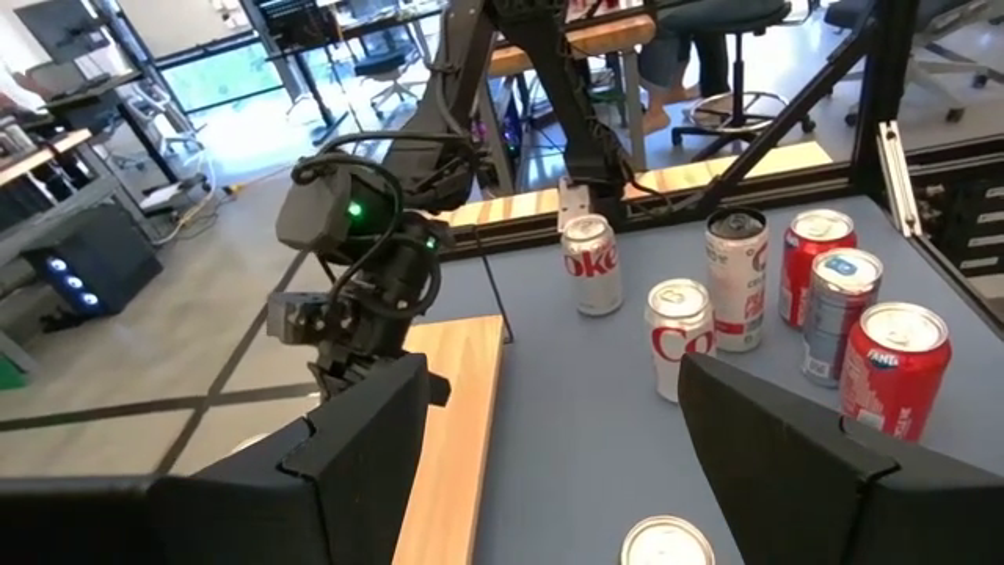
If this image had been mistakenly mirrored left-to-right, on which side of the red can at (821,229) would the silver-topped can at (590,266) appear, left or right? Answer: right
To check whether a tray fits between them, you run a ruler from the red can at (821,229) toward the silver-topped can at (590,266). Which way in the picture does it point, left or right? Answer: left
A crop window starts centred on the image; to bring it closer to the silver can at (678,313), should it slide right or left? Answer: right
